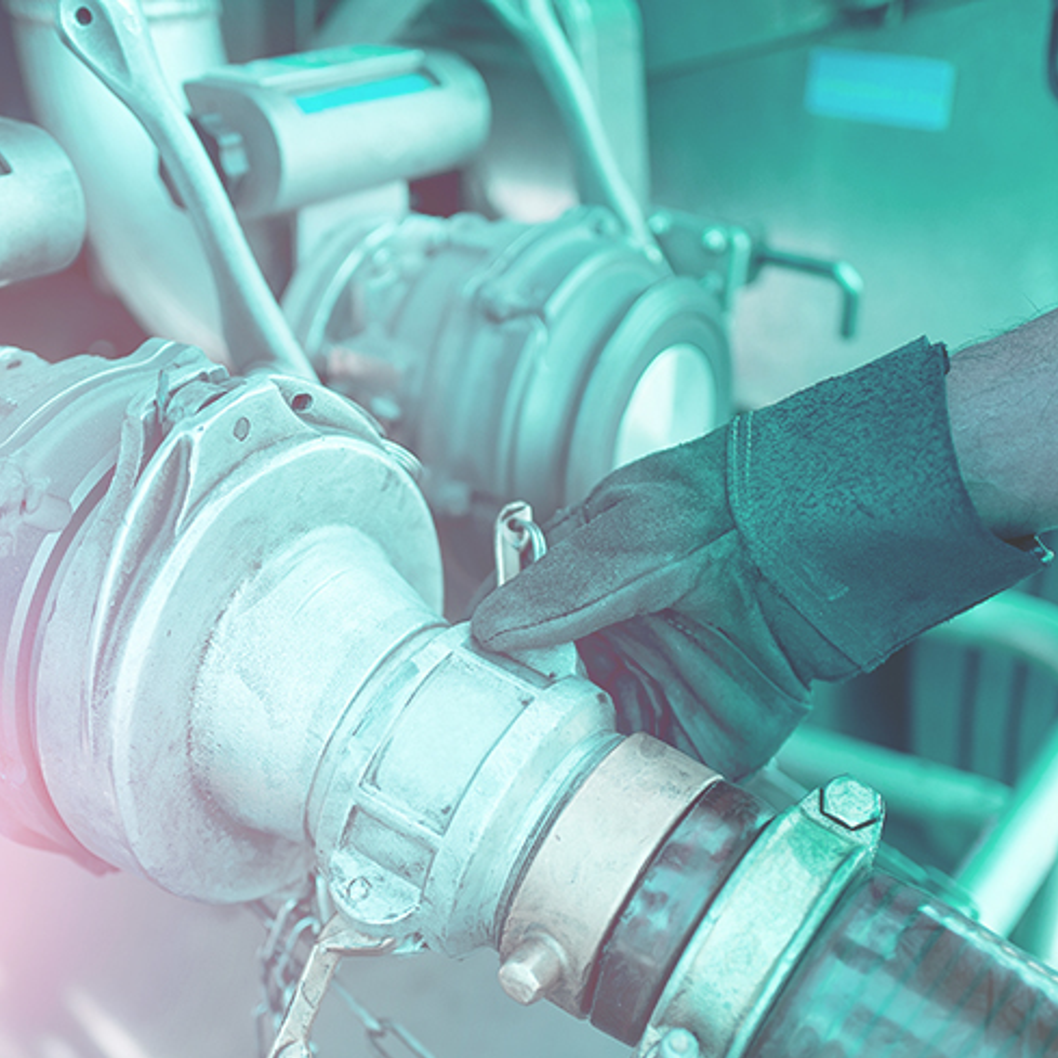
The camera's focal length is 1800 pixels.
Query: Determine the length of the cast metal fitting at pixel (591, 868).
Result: 106 mm.
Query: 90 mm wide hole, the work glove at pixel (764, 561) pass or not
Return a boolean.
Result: False
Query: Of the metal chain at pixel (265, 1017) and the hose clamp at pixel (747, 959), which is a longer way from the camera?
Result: The metal chain.
